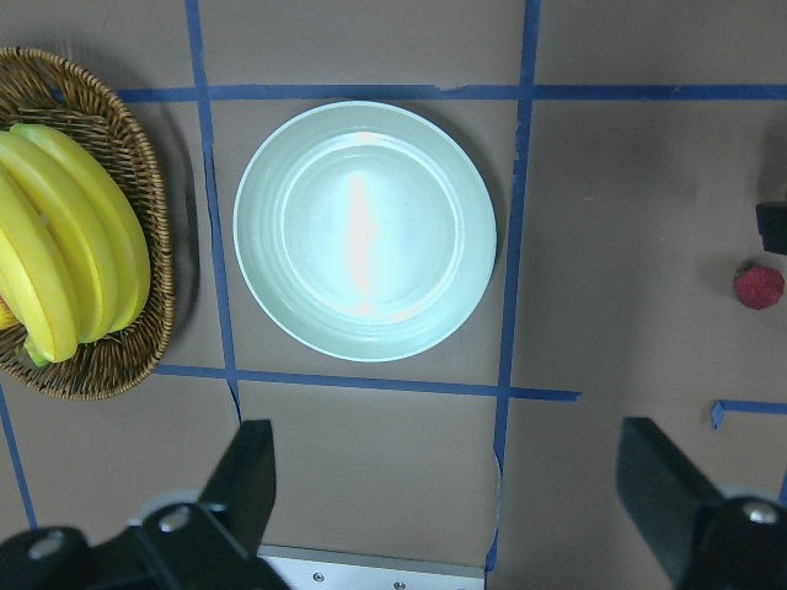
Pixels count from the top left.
In reality, the plate @ column 364, row 220 is 20 cm wide.
